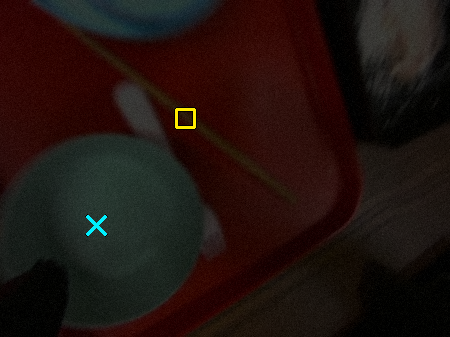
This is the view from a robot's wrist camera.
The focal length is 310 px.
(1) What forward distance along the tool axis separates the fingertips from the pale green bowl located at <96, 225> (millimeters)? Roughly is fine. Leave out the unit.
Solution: 111
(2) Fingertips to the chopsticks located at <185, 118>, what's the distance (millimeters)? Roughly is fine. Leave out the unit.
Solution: 166
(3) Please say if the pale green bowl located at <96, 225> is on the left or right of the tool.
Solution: left
